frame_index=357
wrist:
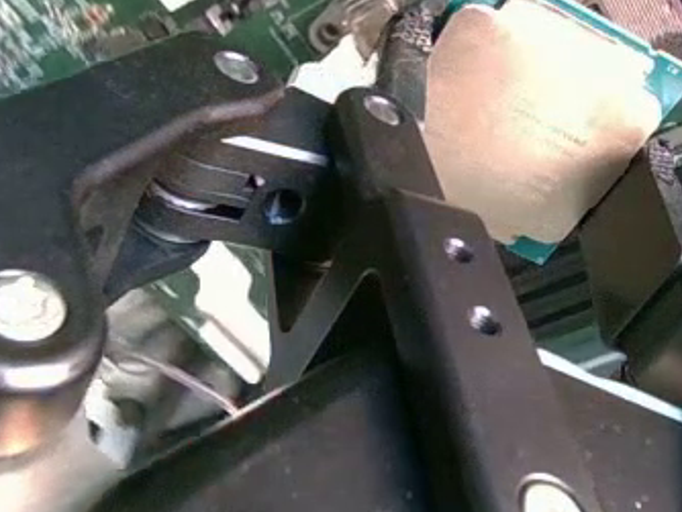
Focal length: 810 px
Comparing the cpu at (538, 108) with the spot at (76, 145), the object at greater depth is the cpu at (538, 108).
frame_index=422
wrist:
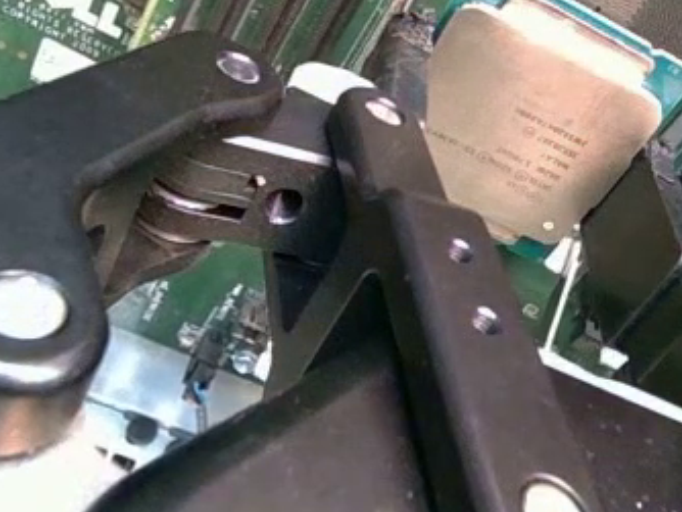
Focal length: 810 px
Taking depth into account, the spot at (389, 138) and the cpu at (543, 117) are 4.5 centimetres apart.
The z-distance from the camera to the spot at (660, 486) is 7.9 centimetres.
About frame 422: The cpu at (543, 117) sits 13.8 centimetres from the camera.
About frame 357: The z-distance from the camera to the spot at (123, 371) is 30.4 centimetres.
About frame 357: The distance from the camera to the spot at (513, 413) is 6.9 centimetres.
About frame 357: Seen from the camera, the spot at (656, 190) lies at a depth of 13.3 centimetres.
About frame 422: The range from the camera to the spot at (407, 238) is 8.3 centimetres.
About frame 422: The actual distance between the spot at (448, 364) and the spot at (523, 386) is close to 0.7 centimetres.
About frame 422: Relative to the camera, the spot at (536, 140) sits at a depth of 14.1 centimetres.
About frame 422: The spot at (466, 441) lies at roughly 6.5 centimetres from the camera.
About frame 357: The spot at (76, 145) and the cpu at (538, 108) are 8.5 centimetres apart.
